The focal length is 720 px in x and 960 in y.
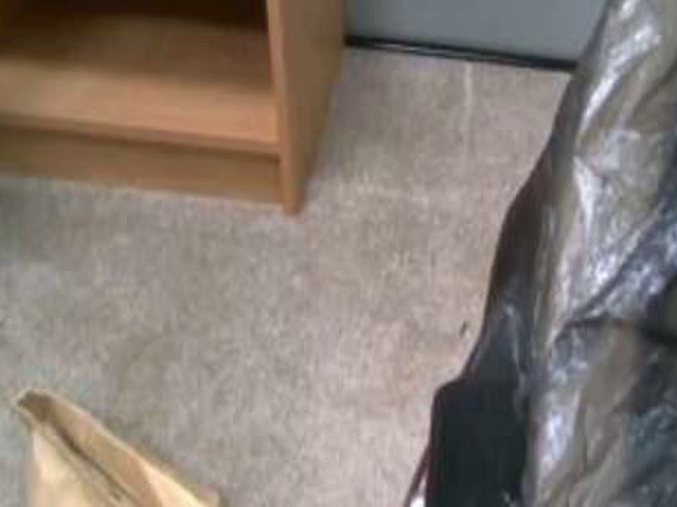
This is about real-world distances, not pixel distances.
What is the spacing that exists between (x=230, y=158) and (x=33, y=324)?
23.9cm

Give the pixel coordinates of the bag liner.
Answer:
[630, 288]

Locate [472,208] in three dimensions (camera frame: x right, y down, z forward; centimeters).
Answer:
(15.8, -4.0, 85.2)

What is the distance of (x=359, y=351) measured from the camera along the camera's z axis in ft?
2.35

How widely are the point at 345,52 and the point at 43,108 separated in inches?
15.50

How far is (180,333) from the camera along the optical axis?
0.75 m

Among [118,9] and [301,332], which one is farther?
[118,9]

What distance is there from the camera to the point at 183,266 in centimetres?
81.1

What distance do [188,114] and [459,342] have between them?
362 mm

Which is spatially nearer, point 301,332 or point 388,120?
point 301,332

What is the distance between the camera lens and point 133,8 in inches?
40.01

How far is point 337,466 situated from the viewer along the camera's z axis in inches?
24.72

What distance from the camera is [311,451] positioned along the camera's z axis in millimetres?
642

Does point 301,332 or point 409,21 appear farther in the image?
point 409,21

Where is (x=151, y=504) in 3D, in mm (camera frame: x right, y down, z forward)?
(-142, 147, 592)

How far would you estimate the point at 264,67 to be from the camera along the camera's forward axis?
36.36 inches

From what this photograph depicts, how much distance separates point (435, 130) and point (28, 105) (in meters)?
0.46

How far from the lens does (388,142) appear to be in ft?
3.08
